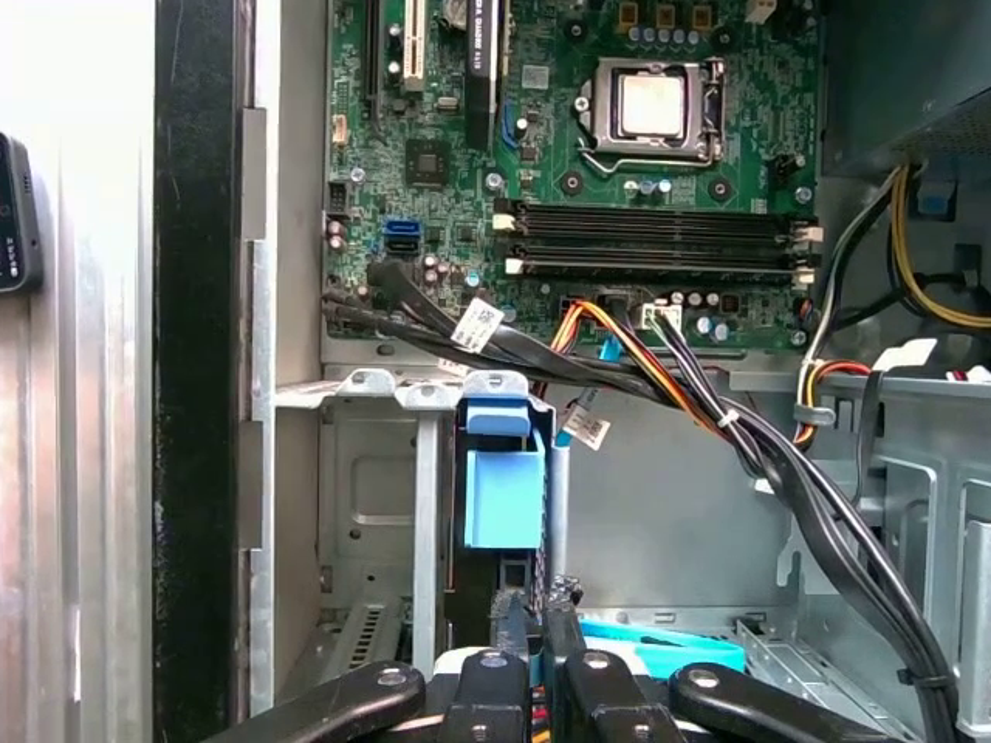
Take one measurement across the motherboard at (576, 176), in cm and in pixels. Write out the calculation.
Actual size ~ 24.4 cm
Endpoints: (327, 176), (815, 176)
Size in the image = 815 - 327 = 488 px
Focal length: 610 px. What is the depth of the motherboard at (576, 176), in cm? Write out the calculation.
Distance from the camera = focal length * actual size / size in the image = 610 * 24.4 / 488 = 30.5 cm
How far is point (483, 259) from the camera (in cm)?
30.0
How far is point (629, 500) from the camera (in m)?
0.33
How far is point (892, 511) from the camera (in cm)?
31.3
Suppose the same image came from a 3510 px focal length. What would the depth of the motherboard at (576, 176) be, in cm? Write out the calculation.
Distance from the camera = focal length * actual size / size in the image = 3510 * 24.4 / 488 = 175.5 cm
